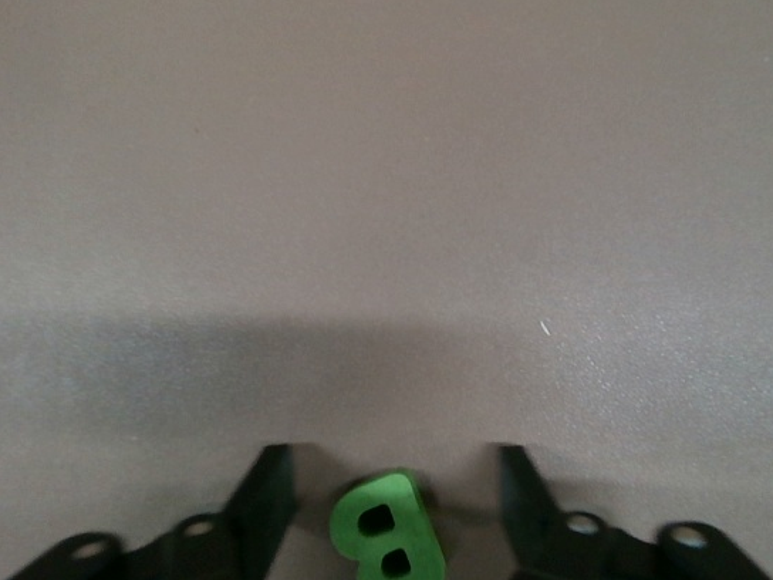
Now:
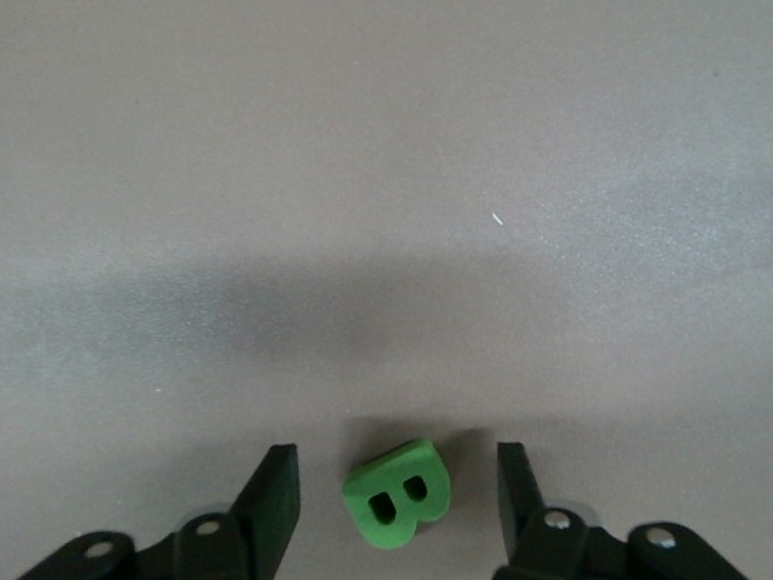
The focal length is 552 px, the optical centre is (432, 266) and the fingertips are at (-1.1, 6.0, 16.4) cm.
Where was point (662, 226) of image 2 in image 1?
[719, 373]
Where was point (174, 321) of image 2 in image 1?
[172, 365]
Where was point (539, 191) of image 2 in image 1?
[593, 307]
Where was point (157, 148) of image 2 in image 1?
[204, 180]
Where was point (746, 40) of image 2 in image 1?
out of view
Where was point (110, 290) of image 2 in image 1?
[112, 316]
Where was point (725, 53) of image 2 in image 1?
out of view
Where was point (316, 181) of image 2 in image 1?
[361, 248]
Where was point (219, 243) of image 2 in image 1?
[243, 291]
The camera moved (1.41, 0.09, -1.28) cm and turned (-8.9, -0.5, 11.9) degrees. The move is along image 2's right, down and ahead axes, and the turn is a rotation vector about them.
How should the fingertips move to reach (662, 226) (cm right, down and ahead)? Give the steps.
Match in image 1: (719, 373)
Lens distortion: small
Without the rotation = (719, 373) rotated by (8.9, 0.5, -11.9) degrees = (729, 226)
Shift in x = 729 − 662 = 67 px
Pixels from centre = 729 − 432 = 297 px
Depth = (focal length × move right − pixels from centre × move ahead) ÷ shift = (552 × 1.41 − 297 × (-1.28)) ÷ 67 = (778.32 − (-380.16)) ÷ 67 = 1158.48 ÷ 67 = 17.3 cm
Right of the camera = (x − centre x) × depth ÷ focal length = (662 − 432) × 17.3 ÷ 552 = 7.2 cm
Down from the camera = (y − centre y) × depth ÷ focal length = (226 − 266) × 17.3 ÷ 552 = -1.3 cm
From the fingertips = (right, down, depth) − fingertips = (7.2, -1.3, 17.3) − (-1.1, 6.0, 16.4) = (8.3, -7.3, 0.9) cm
Is that point where the fingertips would close? no
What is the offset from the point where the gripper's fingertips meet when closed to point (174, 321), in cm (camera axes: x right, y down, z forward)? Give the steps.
Match in image 1: (172, 365)
Lens distortion: small
Without the rotation = (172, 365) rotated by (8.9, 0.5, -11.9) degrees = (200, 328)
Shift in x = 200 − 174 = 26 px
Pixels from centre = 200 − 432 = -232 px
Depth = (focal length × move right − pixels from centre × move ahead) ÷ shift = (552 × 1.41 − (-232) × (-1.28)) ÷ 26 = (778.32 − 296.96) ÷ 26 = 481.36 ÷ 26 = 18.5 cm
Right of the camera = (x − centre x) × depth ÷ focal length = (174 − 432) × 18.5 ÷ 552 = -8.6 cm
Down from the camera = (y − centre y) × depth ÷ focal length = (321 − 266) × 18.5 ÷ 552 = 1.8 cm
From the fingertips = (right, down, depth) − fingertips = (-8.6, 1.8, 18.5) − (-1.1, 6.0, 16.4) = (-7.5, -4.2, 2.1) cm
Is that point where the fingertips would close? no
